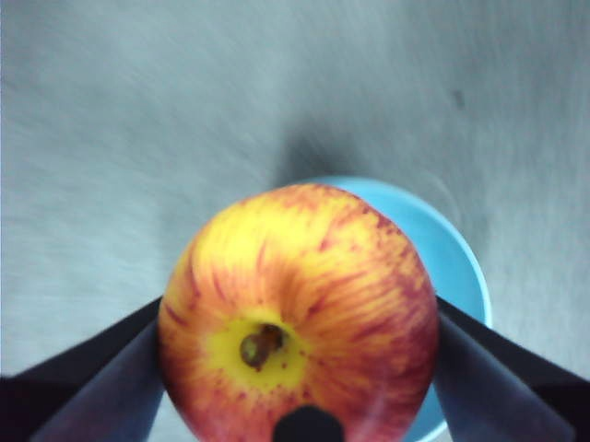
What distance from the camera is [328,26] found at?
0.223m

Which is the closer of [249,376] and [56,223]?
[249,376]

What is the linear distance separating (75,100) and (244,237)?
0.190 meters

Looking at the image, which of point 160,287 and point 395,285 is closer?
point 395,285

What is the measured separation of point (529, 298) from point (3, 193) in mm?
292

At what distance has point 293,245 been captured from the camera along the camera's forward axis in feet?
0.277

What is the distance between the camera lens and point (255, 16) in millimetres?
223

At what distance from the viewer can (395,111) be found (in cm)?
22.2

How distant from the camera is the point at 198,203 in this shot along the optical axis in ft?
0.742

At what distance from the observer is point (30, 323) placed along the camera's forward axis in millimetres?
232

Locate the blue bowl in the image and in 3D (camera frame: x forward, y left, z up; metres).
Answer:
(442,243), at (0.180, -0.061, -0.010)

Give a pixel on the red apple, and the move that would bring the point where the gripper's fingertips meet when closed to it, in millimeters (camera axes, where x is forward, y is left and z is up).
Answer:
(300, 318), offset (-50, 0, 6)

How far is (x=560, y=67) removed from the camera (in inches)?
8.65

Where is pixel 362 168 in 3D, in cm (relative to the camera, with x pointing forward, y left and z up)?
(22.3, -3.2, 2.7)

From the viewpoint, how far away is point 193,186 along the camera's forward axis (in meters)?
0.226

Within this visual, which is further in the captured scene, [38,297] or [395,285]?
[38,297]

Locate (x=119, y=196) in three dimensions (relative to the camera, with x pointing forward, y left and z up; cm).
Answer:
(22.7, 10.0, 1.2)

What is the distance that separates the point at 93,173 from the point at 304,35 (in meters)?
0.136

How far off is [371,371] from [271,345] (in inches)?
0.85
